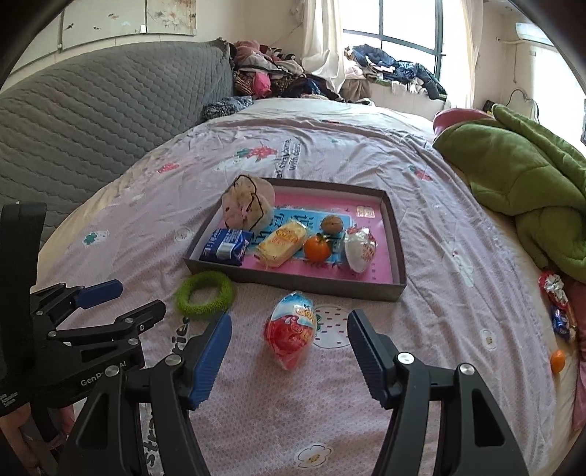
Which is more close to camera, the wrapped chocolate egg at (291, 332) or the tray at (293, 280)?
The wrapped chocolate egg.
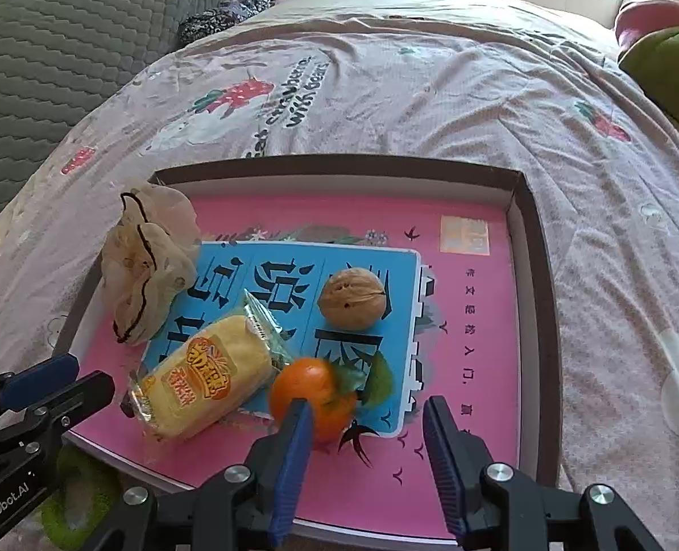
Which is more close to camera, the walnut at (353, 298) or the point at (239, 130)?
The walnut at (353, 298).
